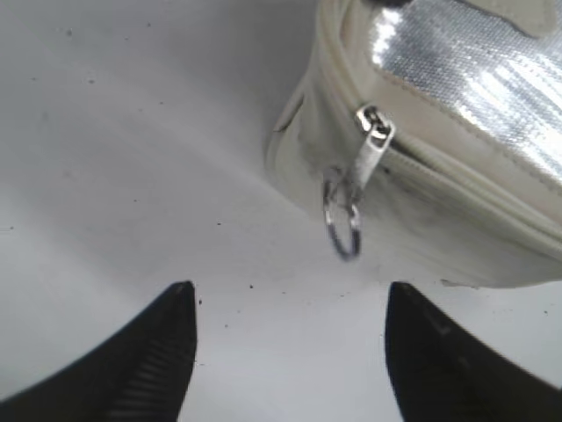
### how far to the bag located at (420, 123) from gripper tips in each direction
Shift 0.036 metres right, 0.049 metres up and 0.019 metres forward.

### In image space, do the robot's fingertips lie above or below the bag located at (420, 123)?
The robot's fingertips appear below the bag located at (420, 123) in the shot.

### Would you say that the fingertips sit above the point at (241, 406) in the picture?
Yes.

